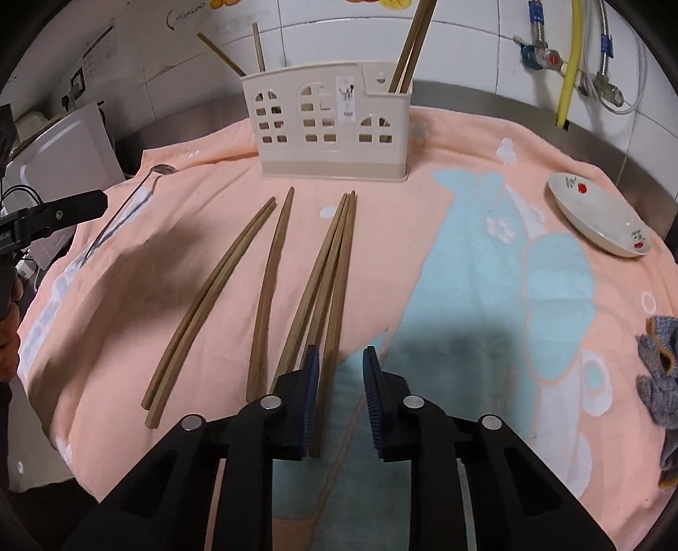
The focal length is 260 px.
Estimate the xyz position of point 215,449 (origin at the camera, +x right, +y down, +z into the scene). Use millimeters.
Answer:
(-37, 49, 61)

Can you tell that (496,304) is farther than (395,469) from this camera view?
Yes

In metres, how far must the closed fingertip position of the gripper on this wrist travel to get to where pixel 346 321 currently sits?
0.038

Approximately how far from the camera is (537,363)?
12.8 centimetres

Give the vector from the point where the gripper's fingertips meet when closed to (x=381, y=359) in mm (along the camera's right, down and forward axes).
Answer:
(23, 4, 16)

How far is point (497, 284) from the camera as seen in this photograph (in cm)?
17.2

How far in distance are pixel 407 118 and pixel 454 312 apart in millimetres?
203

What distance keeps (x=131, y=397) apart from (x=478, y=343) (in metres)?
0.240

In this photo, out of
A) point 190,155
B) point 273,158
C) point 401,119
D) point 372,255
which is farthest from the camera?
point 190,155

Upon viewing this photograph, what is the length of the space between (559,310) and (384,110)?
9.61 inches

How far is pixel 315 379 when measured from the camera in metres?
0.100

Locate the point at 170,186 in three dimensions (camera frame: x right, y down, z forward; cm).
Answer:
(-27.6, -16.8, 34.1)

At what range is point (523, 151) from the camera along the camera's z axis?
0.283 metres

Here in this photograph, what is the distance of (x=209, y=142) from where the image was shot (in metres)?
0.379

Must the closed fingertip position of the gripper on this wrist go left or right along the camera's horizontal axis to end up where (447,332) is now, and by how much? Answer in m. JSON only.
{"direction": "right", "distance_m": 0.067}

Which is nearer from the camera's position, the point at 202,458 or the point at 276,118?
the point at 202,458

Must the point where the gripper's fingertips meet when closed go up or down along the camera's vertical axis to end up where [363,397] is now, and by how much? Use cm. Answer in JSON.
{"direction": "down", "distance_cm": 2.2}

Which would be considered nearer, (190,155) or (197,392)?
(197,392)

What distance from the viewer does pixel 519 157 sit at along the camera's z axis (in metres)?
0.292

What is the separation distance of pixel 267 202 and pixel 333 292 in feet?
0.484

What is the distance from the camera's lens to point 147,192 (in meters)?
0.343

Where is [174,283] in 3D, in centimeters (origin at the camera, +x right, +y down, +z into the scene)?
(-14.4, -0.4, 19.7)

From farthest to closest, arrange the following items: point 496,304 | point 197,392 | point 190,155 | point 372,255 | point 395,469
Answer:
point 190,155 > point 372,255 > point 496,304 > point 197,392 > point 395,469

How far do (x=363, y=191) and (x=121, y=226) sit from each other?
363 millimetres

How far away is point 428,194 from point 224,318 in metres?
0.235

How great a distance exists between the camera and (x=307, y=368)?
0.098 meters

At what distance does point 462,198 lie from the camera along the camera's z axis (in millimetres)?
255
